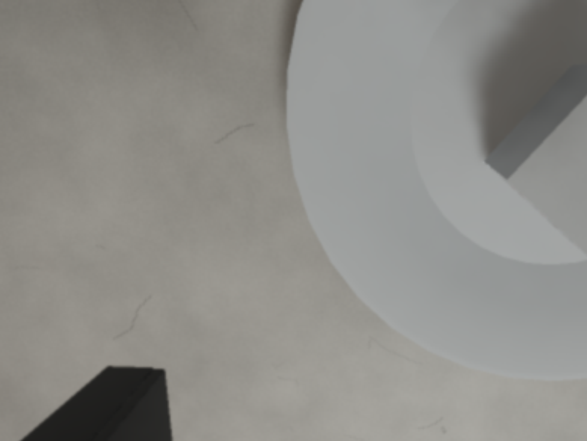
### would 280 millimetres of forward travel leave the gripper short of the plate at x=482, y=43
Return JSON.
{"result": false}

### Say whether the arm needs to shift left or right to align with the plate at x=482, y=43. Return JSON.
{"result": "right"}

